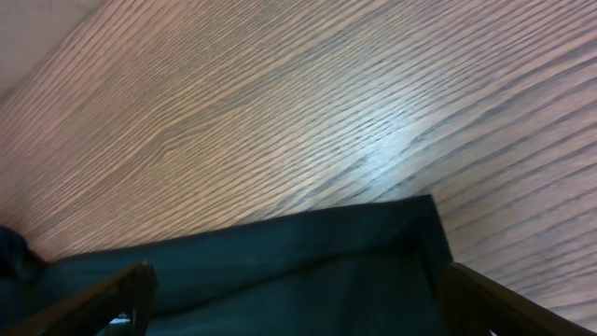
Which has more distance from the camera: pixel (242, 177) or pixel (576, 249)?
pixel (242, 177)
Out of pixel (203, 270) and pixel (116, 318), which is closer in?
pixel (116, 318)
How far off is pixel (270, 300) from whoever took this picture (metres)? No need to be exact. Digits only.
0.23
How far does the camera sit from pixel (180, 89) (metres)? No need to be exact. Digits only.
0.26
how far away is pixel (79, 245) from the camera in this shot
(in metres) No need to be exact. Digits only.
0.30
